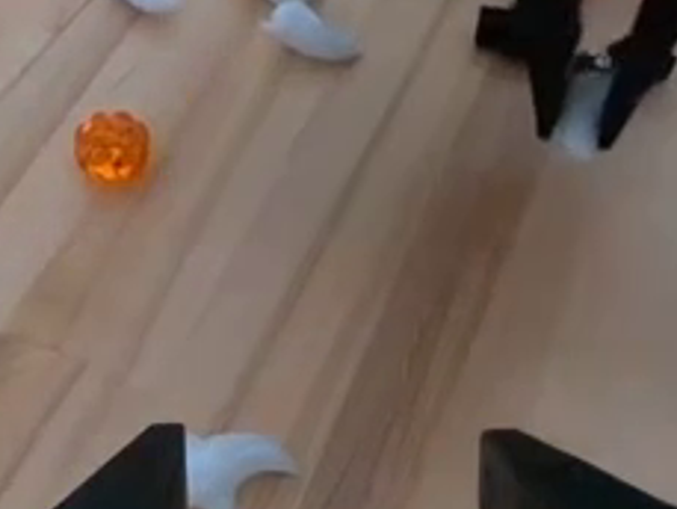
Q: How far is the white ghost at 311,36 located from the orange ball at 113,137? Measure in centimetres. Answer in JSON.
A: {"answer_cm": 8}
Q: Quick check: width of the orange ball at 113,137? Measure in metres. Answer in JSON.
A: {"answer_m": 0.02}
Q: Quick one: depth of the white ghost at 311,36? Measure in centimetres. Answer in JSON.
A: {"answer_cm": 32}
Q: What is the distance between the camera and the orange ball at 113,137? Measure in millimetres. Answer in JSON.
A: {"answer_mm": 284}
